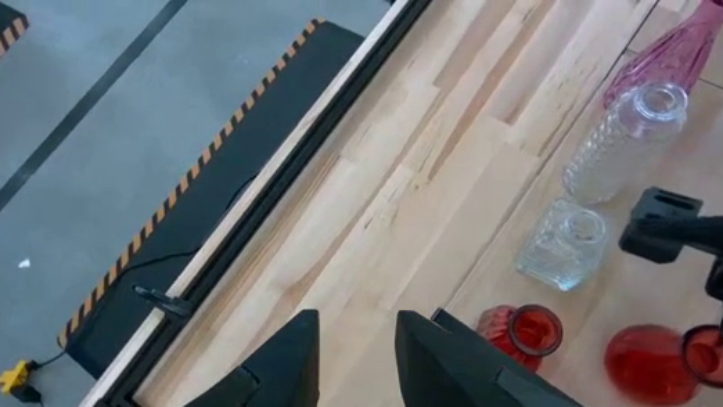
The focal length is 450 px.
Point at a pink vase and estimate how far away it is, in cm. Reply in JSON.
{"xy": [672, 60], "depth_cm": 40.6}
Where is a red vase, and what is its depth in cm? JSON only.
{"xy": [524, 330], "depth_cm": 35.6}
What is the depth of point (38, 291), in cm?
155.0
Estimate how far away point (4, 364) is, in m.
1.481
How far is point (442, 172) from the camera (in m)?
0.532
